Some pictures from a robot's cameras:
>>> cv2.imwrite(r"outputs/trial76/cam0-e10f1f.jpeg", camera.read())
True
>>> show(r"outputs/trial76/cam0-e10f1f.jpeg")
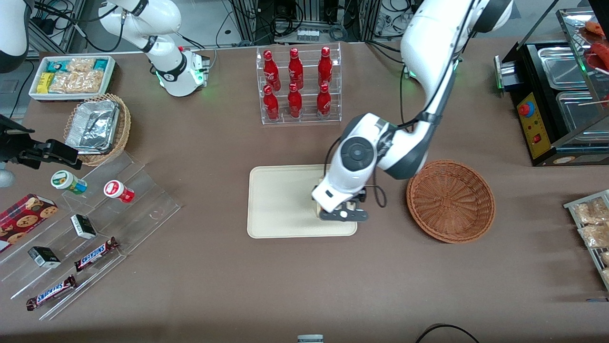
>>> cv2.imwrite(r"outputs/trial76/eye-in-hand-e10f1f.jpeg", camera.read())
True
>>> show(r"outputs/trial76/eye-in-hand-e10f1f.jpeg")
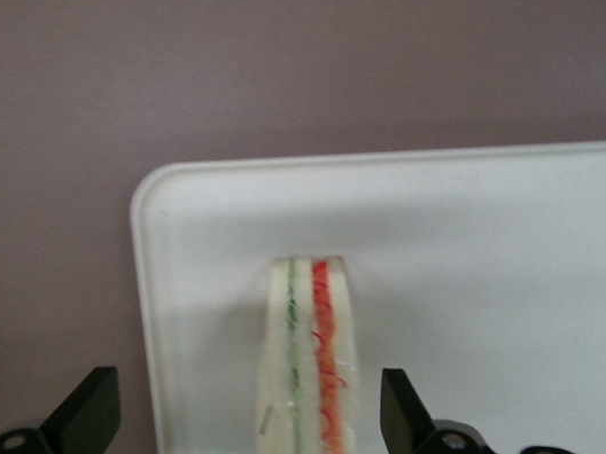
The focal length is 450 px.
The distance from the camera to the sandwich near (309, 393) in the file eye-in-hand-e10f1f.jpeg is 10 inches.
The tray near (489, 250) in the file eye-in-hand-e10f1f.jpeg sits 13 inches from the camera.
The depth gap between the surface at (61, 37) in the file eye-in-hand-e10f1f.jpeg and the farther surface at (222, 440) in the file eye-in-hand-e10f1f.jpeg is 2 inches.
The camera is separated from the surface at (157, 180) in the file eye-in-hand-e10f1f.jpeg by 11 inches.
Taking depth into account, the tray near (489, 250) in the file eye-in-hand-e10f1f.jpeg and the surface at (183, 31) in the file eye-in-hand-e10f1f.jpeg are 10 inches apart.
